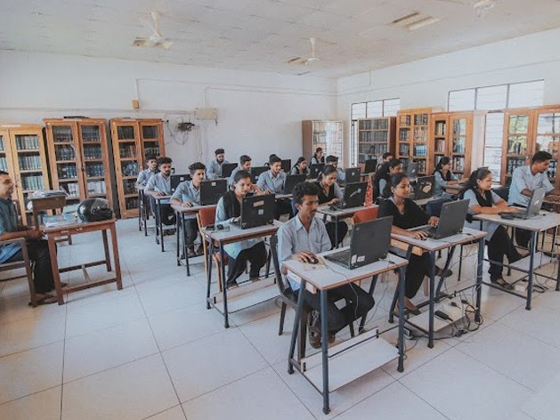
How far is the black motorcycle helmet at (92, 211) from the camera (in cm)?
372.3
